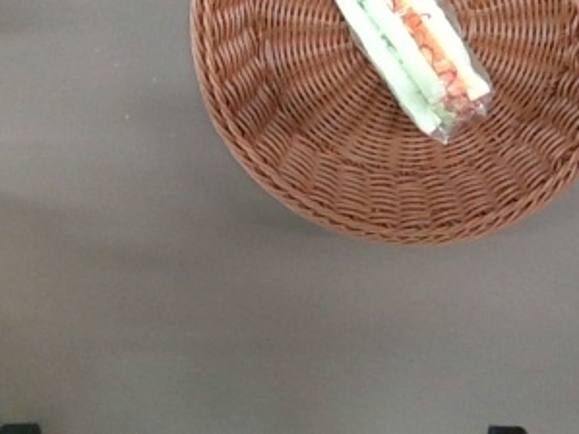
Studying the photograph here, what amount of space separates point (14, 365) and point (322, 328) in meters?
0.271

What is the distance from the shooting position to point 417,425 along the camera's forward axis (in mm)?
648

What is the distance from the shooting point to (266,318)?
625mm

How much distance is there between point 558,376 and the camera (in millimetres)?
618

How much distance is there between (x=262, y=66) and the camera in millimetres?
536

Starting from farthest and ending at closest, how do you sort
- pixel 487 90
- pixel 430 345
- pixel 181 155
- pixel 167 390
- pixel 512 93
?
pixel 167 390, pixel 430 345, pixel 181 155, pixel 512 93, pixel 487 90

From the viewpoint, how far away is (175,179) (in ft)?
1.929

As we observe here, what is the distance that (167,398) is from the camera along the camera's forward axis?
66.3cm

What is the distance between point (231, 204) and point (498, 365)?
258 millimetres

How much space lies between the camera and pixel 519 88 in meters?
0.522

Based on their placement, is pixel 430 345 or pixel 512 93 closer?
pixel 512 93

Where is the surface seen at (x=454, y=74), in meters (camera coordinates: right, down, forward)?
(0.093, -0.081, 0.419)

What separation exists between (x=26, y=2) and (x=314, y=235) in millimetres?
275

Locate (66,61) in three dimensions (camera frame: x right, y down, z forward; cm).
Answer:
(-16.5, -11.6, 56.2)

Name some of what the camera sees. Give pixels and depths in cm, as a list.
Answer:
- basket [283, 109]: 54.7 cm
- sandwich [405, 31]: 43.9 cm

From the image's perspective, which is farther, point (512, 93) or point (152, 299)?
point (152, 299)

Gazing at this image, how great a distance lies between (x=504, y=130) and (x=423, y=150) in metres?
0.060

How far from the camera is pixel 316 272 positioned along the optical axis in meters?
0.605
